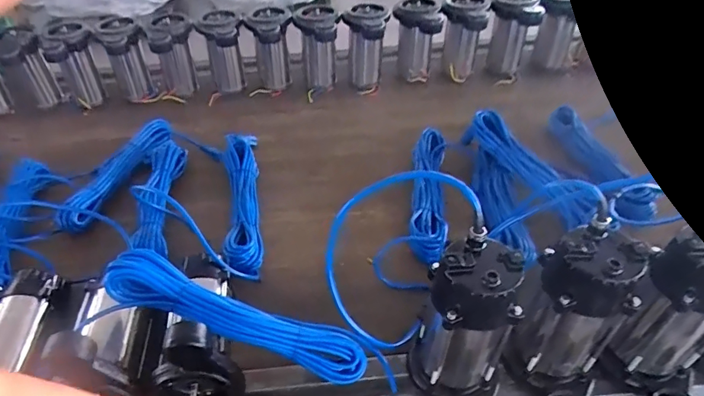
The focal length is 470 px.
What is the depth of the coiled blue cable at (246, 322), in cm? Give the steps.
Opposite edges: (107, 266), (367, 363)
Actual size: about 38.3 cm
Size in pixels = sqrt((367 - 107)^2 + (363 - 266)^2) = 278 px
Depth = focal length * actual size / size in pixels = 470 * 38.3 / 278 = 64.8 cm
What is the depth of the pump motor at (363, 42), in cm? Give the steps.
Opposite edges: (364, 2), (364, 93)
Actual size: about 23.7 cm
Size in pixels = 93 - 2 = 91 px
Depth = focal length * actual size / size in pixels = 470 * 23.7 / 91 = 122.4 cm
